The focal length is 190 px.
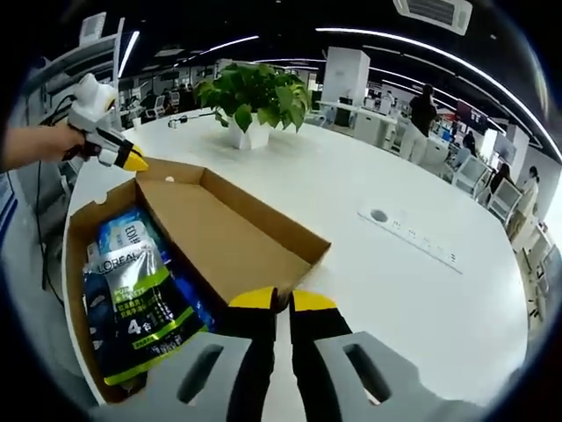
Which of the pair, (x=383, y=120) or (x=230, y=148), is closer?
(x=230, y=148)

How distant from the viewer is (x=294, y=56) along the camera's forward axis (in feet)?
15.404

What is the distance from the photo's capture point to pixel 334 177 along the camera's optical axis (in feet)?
1.571

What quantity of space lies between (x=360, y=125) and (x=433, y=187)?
249.7 cm

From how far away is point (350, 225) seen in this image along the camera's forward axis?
330mm

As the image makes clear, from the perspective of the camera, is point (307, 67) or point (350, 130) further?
point (307, 67)

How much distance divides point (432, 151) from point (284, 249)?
277.6 cm

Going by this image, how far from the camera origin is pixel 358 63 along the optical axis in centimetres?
360.9

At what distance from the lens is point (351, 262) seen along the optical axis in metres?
0.262

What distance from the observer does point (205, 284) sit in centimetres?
13.8

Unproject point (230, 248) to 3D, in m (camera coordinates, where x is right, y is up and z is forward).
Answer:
(-0.057, -0.044, 0.195)

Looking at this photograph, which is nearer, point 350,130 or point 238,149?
point 238,149

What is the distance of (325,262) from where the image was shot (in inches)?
10.28

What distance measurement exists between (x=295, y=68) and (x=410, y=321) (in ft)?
23.176

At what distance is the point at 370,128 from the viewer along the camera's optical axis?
8.183ft

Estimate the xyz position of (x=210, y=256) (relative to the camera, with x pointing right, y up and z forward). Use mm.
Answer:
(-69, -47, 165)

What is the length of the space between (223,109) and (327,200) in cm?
39.2

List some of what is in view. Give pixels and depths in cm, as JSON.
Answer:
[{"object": "table", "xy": [369, 264], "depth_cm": 26.0}, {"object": "shoe box", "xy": [219, 237], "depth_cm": 20.7}, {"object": "pouches", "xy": [140, 294], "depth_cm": 12.7}]
